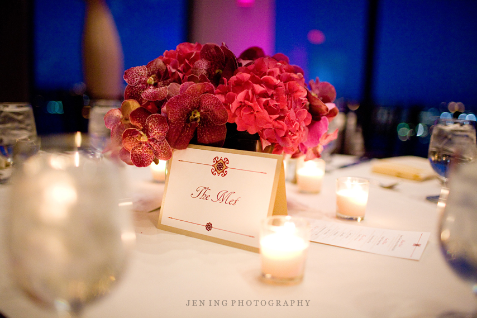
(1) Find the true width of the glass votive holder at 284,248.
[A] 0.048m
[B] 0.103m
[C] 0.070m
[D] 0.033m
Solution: A
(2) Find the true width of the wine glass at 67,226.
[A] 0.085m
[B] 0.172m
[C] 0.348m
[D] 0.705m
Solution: A
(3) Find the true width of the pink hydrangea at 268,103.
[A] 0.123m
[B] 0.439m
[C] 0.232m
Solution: A
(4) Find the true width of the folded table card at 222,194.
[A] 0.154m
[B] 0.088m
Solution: A
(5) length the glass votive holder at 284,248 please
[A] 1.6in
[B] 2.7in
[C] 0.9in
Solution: B
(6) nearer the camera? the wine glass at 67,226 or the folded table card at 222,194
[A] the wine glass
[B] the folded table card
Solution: A
